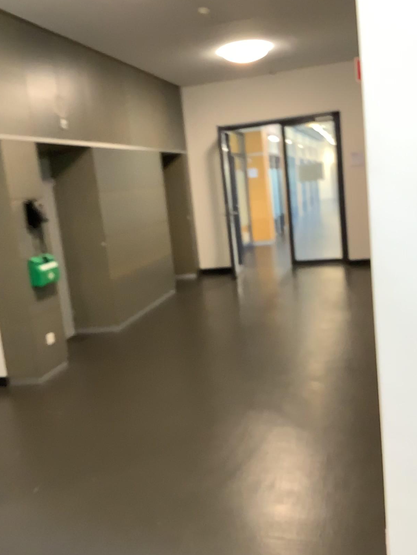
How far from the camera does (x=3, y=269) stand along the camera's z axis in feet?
15.3

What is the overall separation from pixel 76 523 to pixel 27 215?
2873mm

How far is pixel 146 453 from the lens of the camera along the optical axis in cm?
333

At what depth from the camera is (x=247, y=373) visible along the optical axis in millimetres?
4461

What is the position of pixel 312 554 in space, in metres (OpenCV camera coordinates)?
(0.43, 1.14, 2.31)

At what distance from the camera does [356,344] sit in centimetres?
482

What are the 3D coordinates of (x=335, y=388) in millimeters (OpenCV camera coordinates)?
(903, 790, 3971)

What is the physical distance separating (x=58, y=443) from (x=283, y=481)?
1536 mm

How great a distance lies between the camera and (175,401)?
161 inches

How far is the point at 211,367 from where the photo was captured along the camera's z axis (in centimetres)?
469

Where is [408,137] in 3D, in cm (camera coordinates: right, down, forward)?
(61, -43, 170)

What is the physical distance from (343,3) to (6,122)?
10.0 feet

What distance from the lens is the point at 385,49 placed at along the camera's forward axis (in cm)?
167

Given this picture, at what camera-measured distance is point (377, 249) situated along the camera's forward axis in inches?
70.5

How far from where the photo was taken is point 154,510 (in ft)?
9.00

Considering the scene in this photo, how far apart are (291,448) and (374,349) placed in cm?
151

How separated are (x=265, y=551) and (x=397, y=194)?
1581 mm

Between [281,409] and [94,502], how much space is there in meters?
1.39
